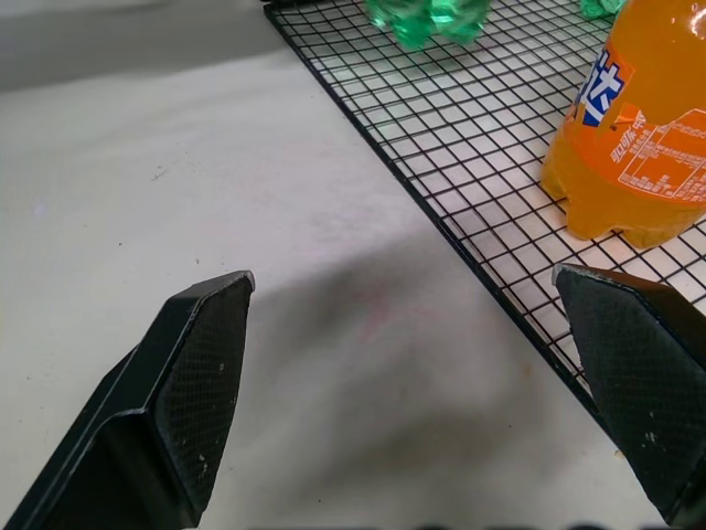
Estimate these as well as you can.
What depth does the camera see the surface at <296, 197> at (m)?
Close to 0.18 meters.
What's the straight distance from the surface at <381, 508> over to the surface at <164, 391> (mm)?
They're about 78 millimeters apart.
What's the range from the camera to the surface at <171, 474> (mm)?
64 millimeters or so.
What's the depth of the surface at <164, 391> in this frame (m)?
I'd estimate 0.06 meters.
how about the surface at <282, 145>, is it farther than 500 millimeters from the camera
No
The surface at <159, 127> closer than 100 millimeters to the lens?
No
